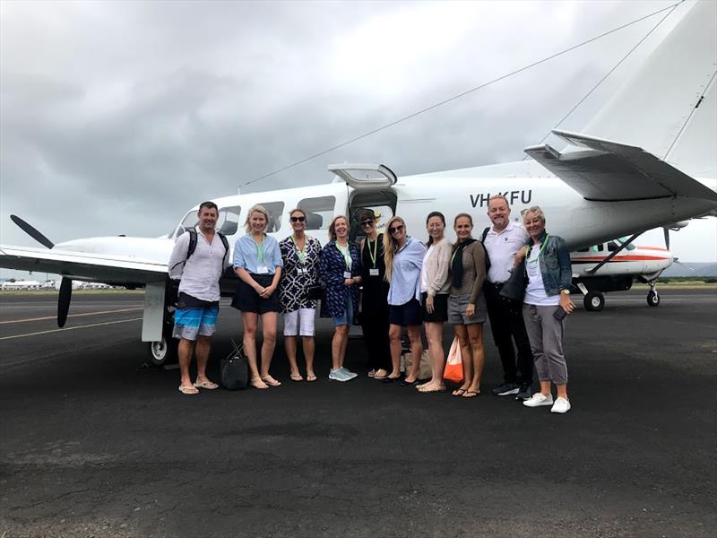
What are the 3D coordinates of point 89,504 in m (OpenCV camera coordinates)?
(-1.50, 1.31, 2.52)

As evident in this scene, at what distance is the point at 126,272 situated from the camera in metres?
5.59

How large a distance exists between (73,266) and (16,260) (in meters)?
0.60

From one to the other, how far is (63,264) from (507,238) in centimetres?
517

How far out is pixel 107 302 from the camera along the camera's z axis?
26.4 metres

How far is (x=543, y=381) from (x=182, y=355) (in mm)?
3810

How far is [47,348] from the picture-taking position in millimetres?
8445

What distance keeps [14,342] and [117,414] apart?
22.4ft

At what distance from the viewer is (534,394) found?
182 inches

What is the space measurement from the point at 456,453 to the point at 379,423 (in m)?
0.85

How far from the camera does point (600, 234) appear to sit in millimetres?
7293

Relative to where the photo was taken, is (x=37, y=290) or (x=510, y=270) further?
(x=37, y=290)

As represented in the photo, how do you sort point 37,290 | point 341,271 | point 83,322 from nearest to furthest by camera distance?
point 341,271 < point 83,322 < point 37,290

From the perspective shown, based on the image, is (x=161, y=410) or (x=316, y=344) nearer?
(x=161, y=410)

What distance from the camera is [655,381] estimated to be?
5289 millimetres

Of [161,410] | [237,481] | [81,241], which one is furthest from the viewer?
[81,241]

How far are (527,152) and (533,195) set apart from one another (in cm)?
286

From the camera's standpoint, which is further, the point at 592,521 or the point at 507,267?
the point at 507,267

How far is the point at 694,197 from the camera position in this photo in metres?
6.21

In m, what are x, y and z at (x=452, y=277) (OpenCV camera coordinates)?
(0.98, 0.09, 4.75)

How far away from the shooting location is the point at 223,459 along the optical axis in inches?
124

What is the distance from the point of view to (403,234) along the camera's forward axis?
5.17 meters

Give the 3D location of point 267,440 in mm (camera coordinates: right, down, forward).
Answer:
(-708, 1335, 3520)
